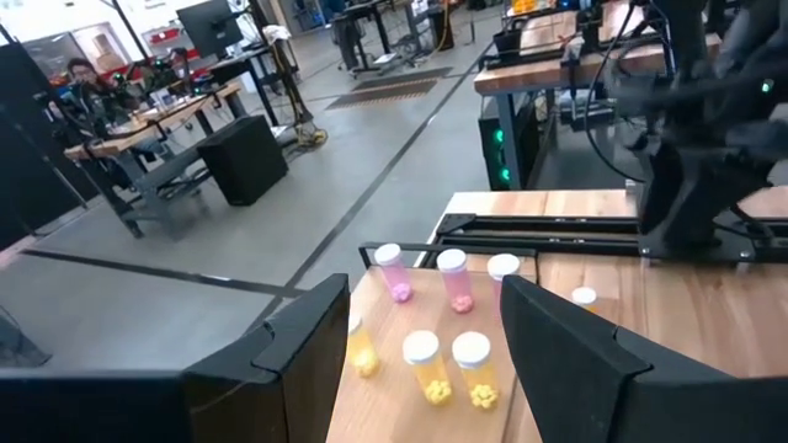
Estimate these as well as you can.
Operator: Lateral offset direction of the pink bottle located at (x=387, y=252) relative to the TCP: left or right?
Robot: left
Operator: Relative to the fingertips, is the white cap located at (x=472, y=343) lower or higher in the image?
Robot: lower
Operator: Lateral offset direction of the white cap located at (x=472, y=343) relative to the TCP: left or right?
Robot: right
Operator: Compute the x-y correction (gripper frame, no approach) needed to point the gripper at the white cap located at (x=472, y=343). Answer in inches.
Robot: right: 1.7in; down: 4.6in
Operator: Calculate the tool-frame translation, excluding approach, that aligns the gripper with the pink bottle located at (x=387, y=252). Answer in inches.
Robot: left: 0.8in; down: 4.2in
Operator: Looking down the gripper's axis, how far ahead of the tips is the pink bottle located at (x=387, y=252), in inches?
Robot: ~10.6in
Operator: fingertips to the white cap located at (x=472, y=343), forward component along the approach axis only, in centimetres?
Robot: ~13.6cm
